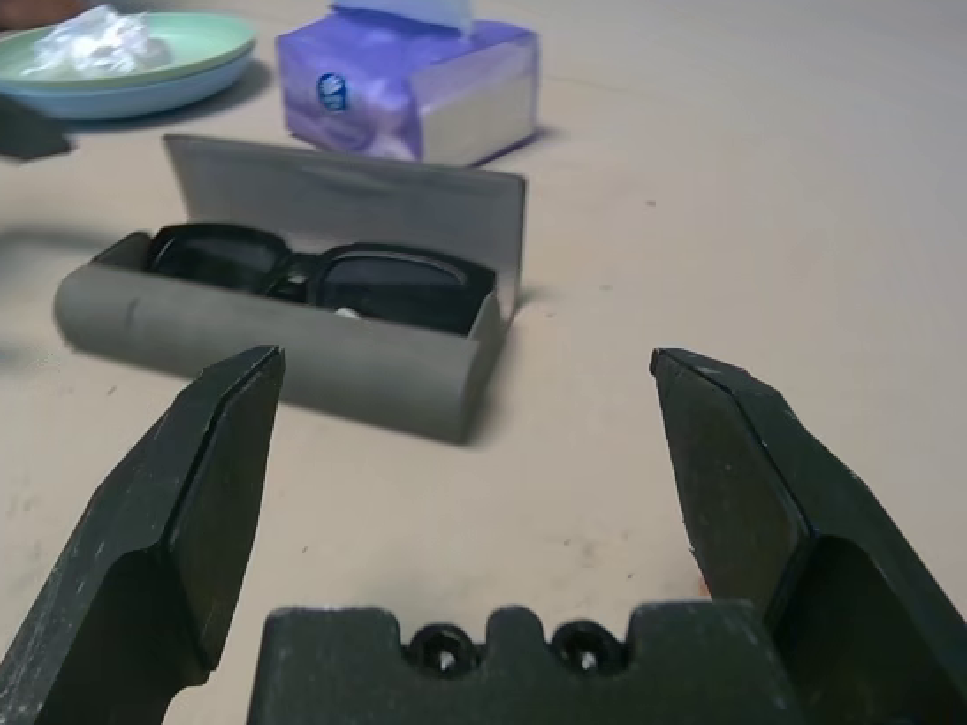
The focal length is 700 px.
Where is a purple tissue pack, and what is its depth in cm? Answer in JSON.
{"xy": [379, 83], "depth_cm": 34.9}
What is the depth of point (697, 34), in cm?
61.0
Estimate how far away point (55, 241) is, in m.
0.319
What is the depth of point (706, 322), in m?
0.260
